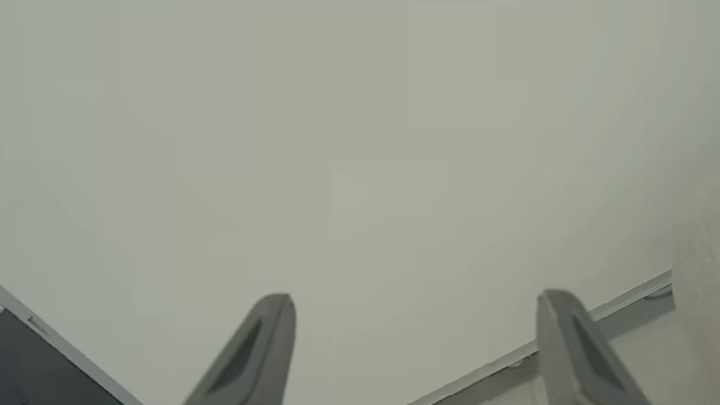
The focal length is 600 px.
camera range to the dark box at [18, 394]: 156.5 centimetres
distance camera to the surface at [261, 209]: 75.7 centimetres
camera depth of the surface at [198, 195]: 75.4 centimetres
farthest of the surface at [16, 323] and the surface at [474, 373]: the surface at [16, 323]
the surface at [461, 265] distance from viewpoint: 77.4 centimetres
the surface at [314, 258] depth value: 78.1 centimetres
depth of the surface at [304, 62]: 68.1 centimetres
